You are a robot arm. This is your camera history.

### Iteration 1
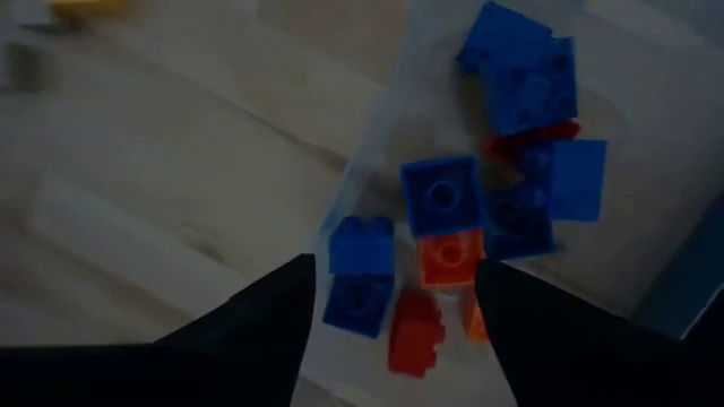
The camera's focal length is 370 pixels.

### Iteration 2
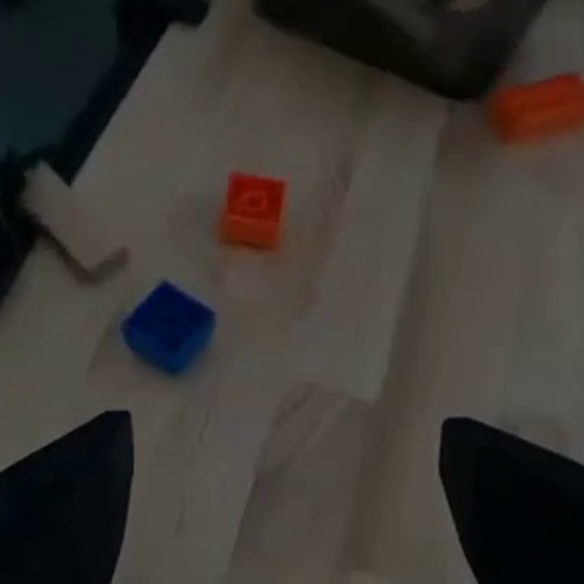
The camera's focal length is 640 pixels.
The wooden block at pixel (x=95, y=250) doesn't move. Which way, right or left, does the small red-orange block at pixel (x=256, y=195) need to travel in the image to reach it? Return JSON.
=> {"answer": "left"}
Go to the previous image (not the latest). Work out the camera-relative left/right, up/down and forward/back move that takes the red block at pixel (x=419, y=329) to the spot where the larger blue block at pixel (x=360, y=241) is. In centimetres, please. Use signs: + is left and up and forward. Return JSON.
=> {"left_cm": 2.9, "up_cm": 4.4, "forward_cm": -0.5}
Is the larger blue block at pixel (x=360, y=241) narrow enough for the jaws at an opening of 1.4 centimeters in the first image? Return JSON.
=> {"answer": false}
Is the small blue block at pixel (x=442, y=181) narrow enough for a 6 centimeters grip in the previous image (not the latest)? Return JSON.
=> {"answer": true}
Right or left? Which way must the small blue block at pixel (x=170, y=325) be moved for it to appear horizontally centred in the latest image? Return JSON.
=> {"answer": "right"}
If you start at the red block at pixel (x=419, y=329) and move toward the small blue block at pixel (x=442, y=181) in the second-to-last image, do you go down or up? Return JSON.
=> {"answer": "up"}
